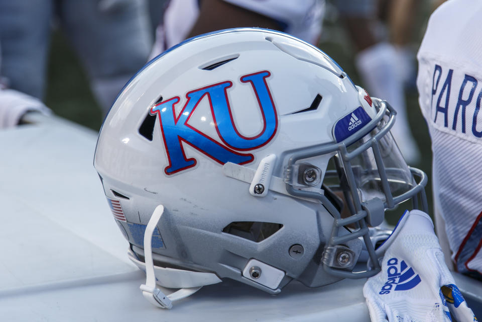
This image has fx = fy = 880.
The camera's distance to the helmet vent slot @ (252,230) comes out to 935 mm.
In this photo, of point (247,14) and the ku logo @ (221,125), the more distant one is point (247,14).
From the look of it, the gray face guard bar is 927 mm from the camera.
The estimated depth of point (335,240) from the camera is 921 mm.
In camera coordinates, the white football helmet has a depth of 907 mm.
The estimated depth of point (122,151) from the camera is 932 mm.
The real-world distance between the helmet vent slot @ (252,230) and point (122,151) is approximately 161 mm.
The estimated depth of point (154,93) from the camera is 929 mm.
